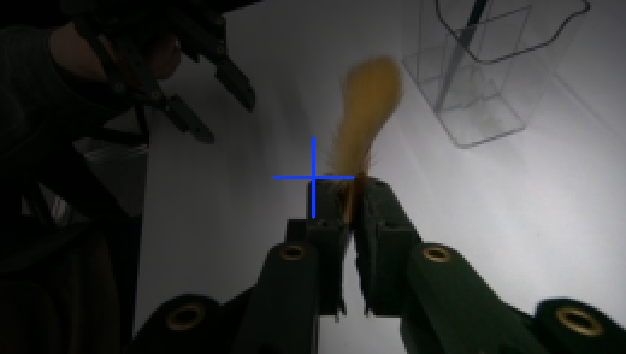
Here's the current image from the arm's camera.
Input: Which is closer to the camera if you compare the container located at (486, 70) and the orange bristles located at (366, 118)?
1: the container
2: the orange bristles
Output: 2
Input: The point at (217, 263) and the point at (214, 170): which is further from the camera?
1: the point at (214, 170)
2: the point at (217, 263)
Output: 1
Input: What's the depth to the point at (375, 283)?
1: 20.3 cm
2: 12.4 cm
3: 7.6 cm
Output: 3
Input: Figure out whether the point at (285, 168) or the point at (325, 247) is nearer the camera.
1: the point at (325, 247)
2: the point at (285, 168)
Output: 1
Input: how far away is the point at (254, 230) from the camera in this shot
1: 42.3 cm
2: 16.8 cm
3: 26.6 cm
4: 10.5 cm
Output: 3
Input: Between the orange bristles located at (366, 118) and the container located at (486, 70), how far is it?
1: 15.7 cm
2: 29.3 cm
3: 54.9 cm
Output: 1
